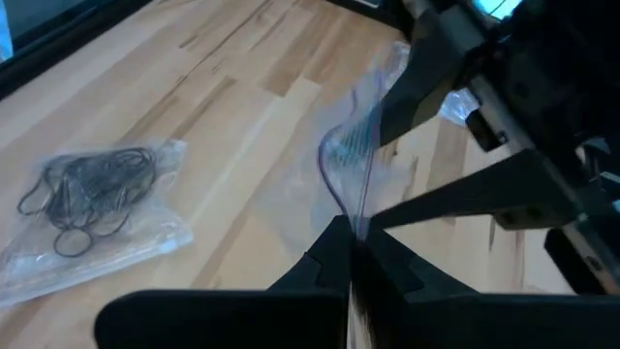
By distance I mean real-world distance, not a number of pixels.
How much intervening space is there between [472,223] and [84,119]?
0.473 m

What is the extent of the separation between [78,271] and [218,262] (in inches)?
4.61

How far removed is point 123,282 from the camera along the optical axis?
27.7cm

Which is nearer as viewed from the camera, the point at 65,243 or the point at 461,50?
the point at 461,50

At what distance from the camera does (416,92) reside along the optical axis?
0.138 m

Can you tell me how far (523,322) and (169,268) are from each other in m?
0.309

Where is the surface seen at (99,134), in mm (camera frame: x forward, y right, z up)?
(352, -242, 49)

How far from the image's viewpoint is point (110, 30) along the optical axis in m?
0.445

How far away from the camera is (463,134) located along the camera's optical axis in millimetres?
459

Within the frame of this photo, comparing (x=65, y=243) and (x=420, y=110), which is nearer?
(x=420, y=110)

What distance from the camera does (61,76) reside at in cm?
38.6

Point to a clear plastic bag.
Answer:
(360, 145)

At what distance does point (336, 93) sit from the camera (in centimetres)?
45.7

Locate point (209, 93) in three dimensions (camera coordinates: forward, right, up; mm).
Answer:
(414, -137, 111)

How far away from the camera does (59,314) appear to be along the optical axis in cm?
25.7

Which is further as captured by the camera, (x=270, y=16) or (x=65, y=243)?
(x=270, y=16)

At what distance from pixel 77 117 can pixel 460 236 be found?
465 millimetres

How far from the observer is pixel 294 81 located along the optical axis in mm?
454
